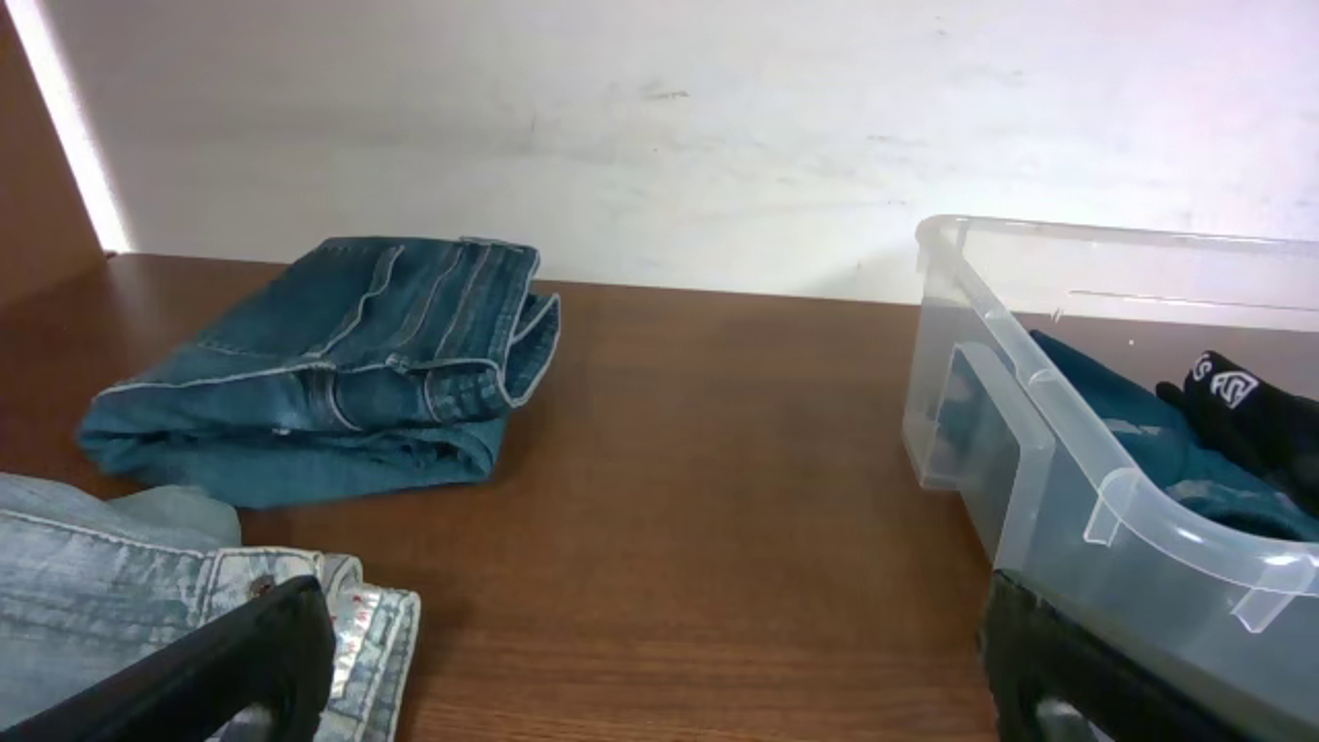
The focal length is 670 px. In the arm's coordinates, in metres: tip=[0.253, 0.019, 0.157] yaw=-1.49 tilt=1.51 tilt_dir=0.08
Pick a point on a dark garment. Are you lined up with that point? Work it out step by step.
Dark garment: pixel (1188, 470)
Going straight down, the gripper lands: below the picture
Gap right in the picture ≈ 0.253 m
Gap up in the picture ≈ 0.180 m
Picture right, in the arm's axes = (cos(yaw), sin(yaw)) = (cos(-1.49), sin(-1.49)) = (0.081, -0.997)
Picture up, in the arm's axes = (-sin(yaw), cos(yaw)) = (0.997, 0.081)
Move = gap right × picture right + gap up × picture up = 0.253 × (0.081, -0.997) + 0.180 × (0.997, 0.081) = (0.200, -0.238) m
New position = tip + move = (0.253, 0.019) + (0.200, -0.238) = (0.453, -0.219) m
Distance to move = √(0.200² + (-0.238)²) = 0.311 m
Lined up (within 0.02 m)? 0.311 ≥ 0.02, so no
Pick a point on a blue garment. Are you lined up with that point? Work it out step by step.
Blue garment: pixel (341, 394)
Going straight down, the gripper lands: below the picture
Gap right in the picture ≈ -0.160 m
Gap up in the picture ≈ 0.229 m
Picture right, in the arm's axes = (cos(yaw), sin(yaw)) = (cos(-1.49), sin(-1.49)) = (0.081, -0.997)
Picture up, in the arm's axes = (-sin(yaw), cos(yaw)) = (0.997, 0.081)
Move = gap right × picture right + gap up × picture up = -0.160 × (0.081, -0.997) + 0.229 × (0.997, 0.081) = (0.215, 0.178) m
New position = tip + move = (0.253, 0.019) + (0.215, 0.178) = (0.468, 0.197) m
Distance to move = √(0.215² + 0.178²) = 0.279 m
Lined up (within 0.02 m)? 0.279 ≥ 0.02, so no
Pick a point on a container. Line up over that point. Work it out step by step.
Container: pixel (1151, 297)
Going straight down, the gripper lands: below the picture
Gap right in the picture ≈ 0.308 m
Gap up in the picture ≈ 0.314 m
Picture right, in the arm's axes = (cos(yaw), sin(yaw)) = (cos(-1.49), sin(-1.49)) = (0.081, -0.997)
Picture up, in the arm's axes = (-sin(yaw), cos(yaw)) = (0.997, 0.081)
Move = gap right × picture right + gap up × picture up = 0.308 × (0.081, -0.997) + 0.314 × (0.997, 0.081) = (0.338, -0.282) m
New position = tip + move = (0.253, 0.019) + (0.338, -0.282) = (0.591, -0.263) m
Distance to move = √(0.338² + (-0.282)²) = 0.440 m
Lined up to begin with (within 0.02 m)? 0.440 ≥ 0.02, so no
